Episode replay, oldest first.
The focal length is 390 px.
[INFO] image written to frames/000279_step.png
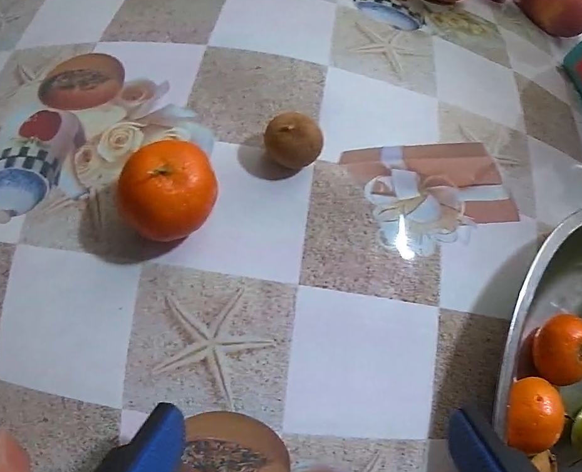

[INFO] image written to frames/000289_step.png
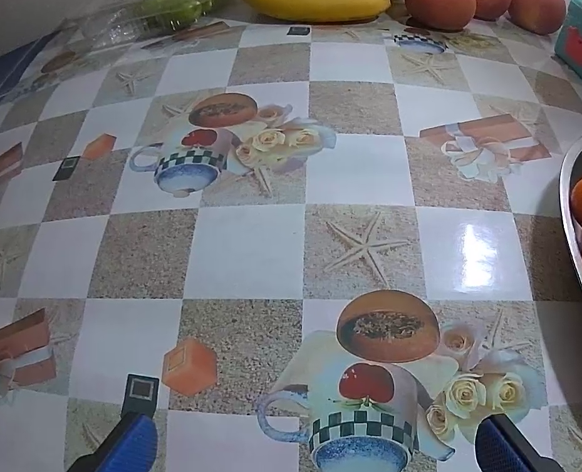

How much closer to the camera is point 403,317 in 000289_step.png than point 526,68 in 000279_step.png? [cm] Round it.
5 cm.
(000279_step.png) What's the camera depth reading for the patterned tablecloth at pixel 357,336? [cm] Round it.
~16 cm.
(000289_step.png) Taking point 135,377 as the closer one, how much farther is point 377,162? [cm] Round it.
~6 cm.
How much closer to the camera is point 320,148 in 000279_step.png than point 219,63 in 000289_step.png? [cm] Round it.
16 cm.
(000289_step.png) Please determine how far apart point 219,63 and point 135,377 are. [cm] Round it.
~27 cm.
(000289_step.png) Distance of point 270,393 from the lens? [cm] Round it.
~17 cm.
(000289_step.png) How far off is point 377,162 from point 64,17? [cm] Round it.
~55 cm.
